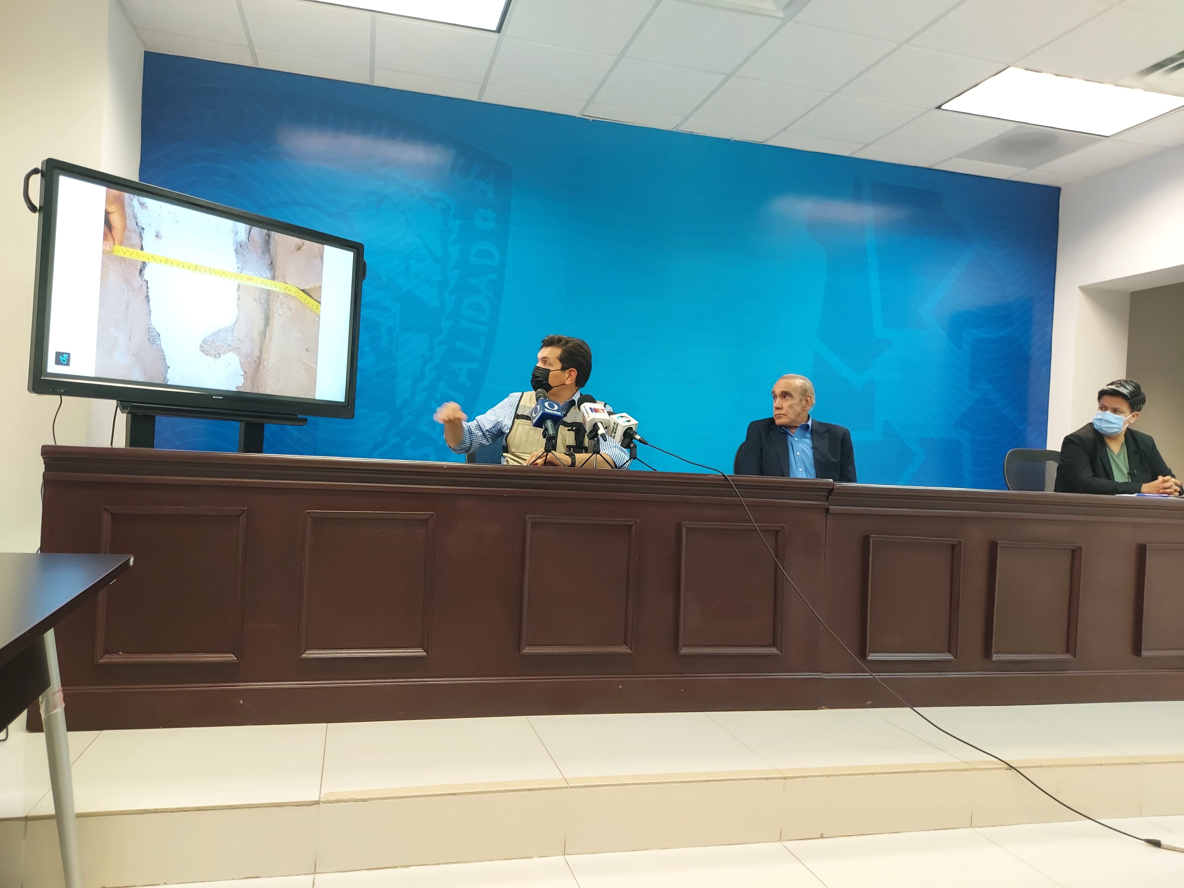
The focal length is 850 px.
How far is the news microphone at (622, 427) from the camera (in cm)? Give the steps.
Edges: (622, 412), (622, 446)
Actual size across the line of sight ~ 11.5 cm
Size in the image = 446 - 412 = 34 px
Depth = focal length * actual size / size in the image = 850 * 11.5 / 34 = 287.5 cm
